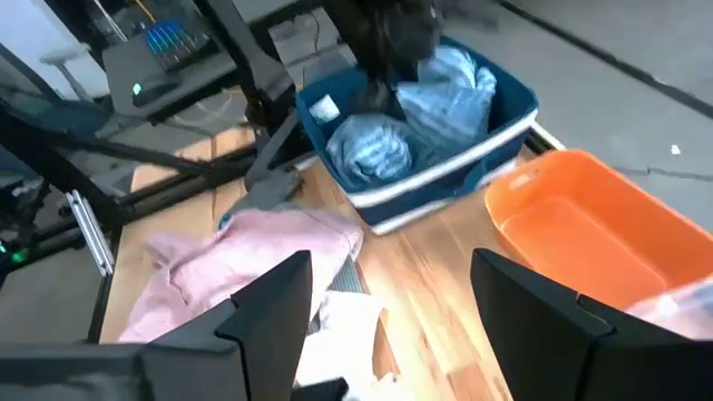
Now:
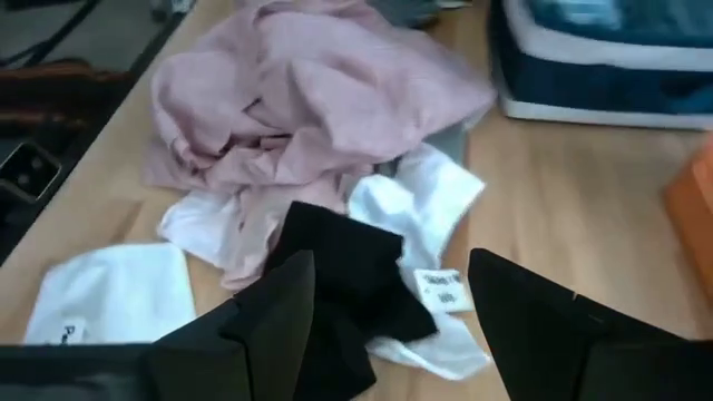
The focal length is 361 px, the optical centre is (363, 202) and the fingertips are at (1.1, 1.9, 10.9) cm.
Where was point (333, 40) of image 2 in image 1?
[228, 265]
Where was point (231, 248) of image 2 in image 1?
out of view
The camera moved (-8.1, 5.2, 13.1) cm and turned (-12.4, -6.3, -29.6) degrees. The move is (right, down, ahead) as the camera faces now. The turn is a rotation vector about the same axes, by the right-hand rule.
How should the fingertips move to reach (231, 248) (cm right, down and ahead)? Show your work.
In image 1: out of view, so can't triangulate
Depth: about 31.3 cm
Right of the camera = (x - centre x) * depth / focal length = (231 - 363) * 31.3 / 361 = -11.4 cm
Down from the camera = (y - centre y) * depth / focal length = (248 - 202) * 31.3 / 361 = 4.0 cm
From the fingertips = (right, down, depth) - fingertips = (-11.4, 4.0, 31.3) - (1.1, 1.9, 10.9) = (-12.5, 2.1, 20.4) cm
Would closing now pinch that exact spot? no
